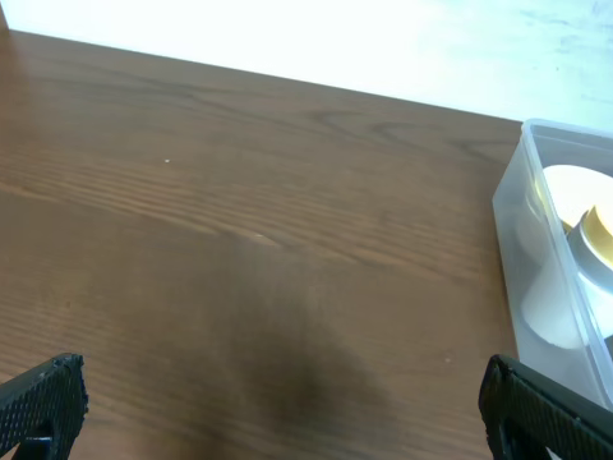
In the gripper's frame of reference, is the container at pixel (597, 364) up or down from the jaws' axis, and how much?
Shift 9.0 cm down.
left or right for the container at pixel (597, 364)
Confirmed: right.
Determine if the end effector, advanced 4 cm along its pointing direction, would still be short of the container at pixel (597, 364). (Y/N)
Y
